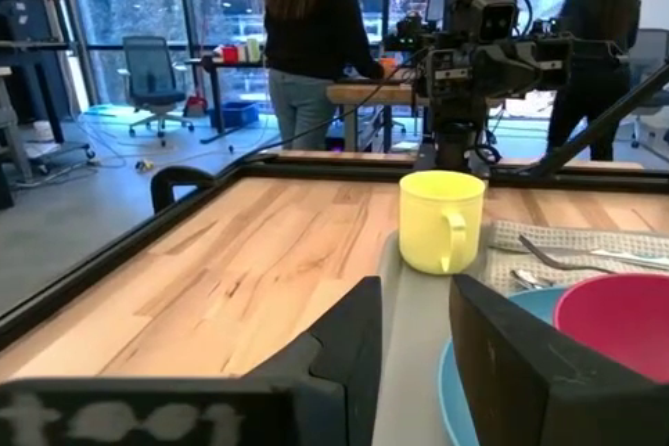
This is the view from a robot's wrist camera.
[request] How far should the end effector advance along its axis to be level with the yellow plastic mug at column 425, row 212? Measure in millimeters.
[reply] 307 mm
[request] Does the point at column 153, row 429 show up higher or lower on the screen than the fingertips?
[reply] lower
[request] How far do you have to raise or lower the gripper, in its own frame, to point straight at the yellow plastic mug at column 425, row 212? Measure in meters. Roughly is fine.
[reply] 0.09 m down
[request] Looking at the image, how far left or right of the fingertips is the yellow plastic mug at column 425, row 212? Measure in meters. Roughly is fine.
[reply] 0.03 m to the right
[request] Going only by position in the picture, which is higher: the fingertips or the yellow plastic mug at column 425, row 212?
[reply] the yellow plastic mug at column 425, row 212
